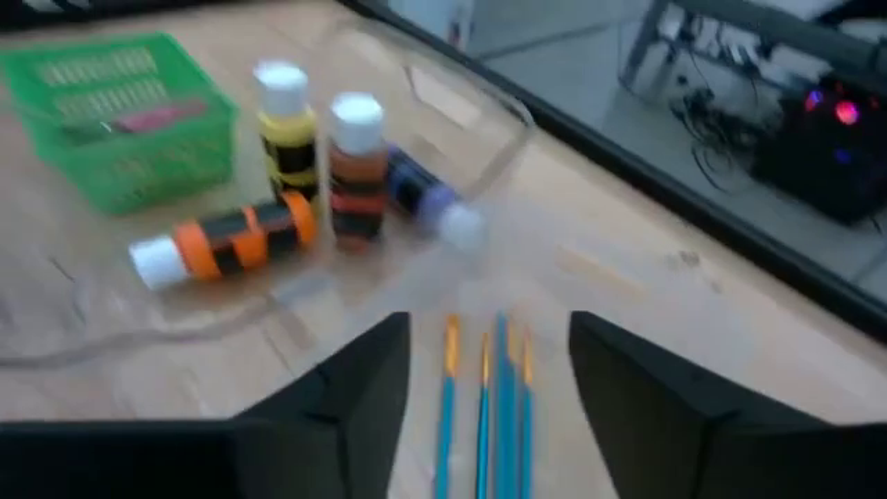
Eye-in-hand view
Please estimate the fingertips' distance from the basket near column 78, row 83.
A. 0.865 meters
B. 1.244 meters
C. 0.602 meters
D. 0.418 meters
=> D. 0.418 meters
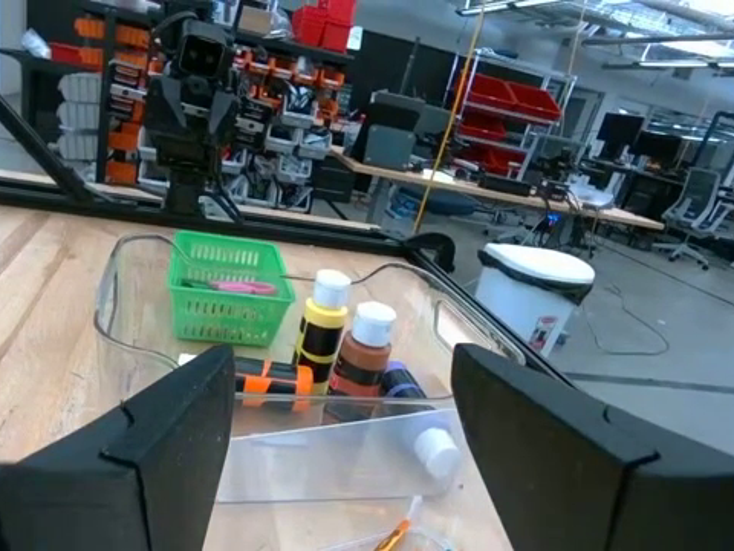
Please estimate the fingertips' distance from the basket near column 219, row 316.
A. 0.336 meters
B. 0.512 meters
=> A. 0.336 meters
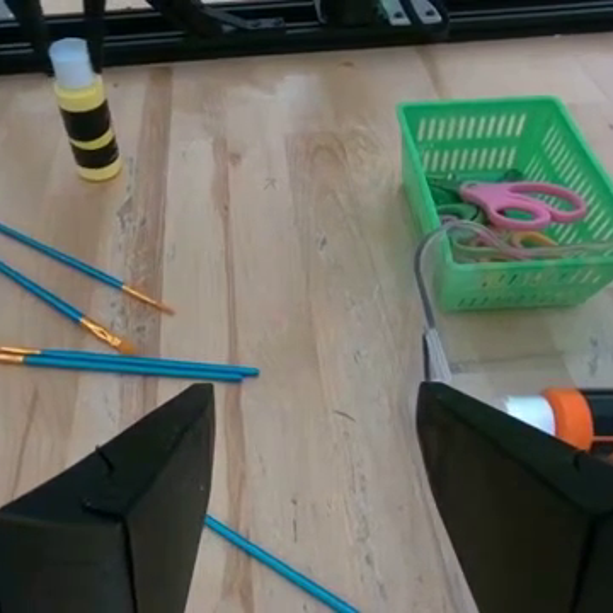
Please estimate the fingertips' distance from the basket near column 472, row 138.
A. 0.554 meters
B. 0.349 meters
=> B. 0.349 meters
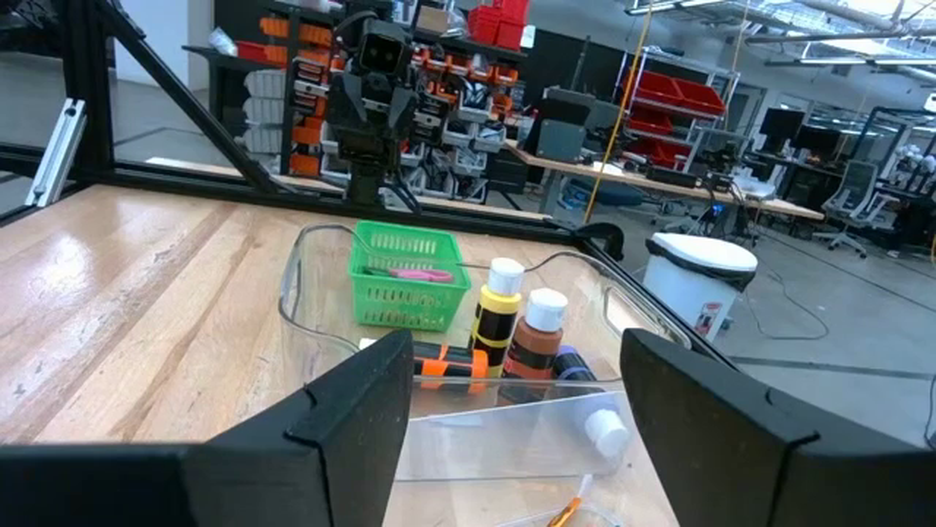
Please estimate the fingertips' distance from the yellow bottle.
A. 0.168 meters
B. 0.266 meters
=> B. 0.266 meters
